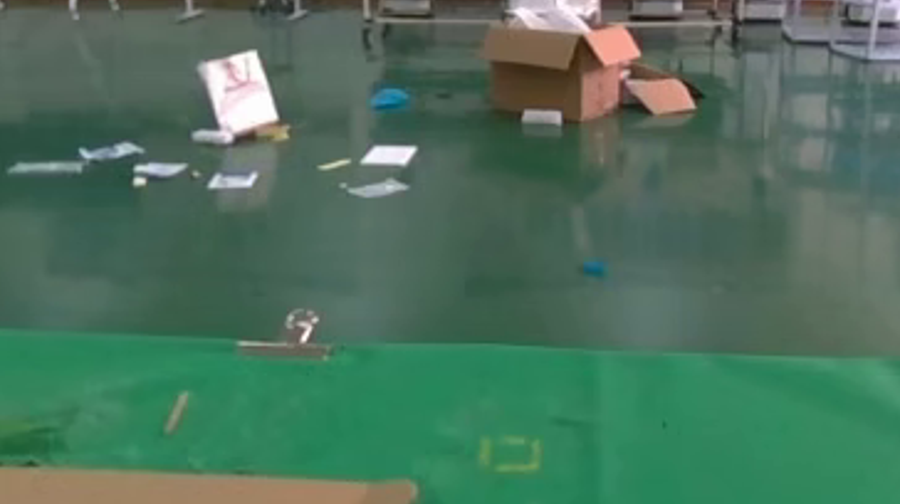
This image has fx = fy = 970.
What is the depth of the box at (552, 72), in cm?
448.6
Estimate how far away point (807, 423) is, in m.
0.67
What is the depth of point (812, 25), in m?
6.74
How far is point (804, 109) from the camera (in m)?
4.88
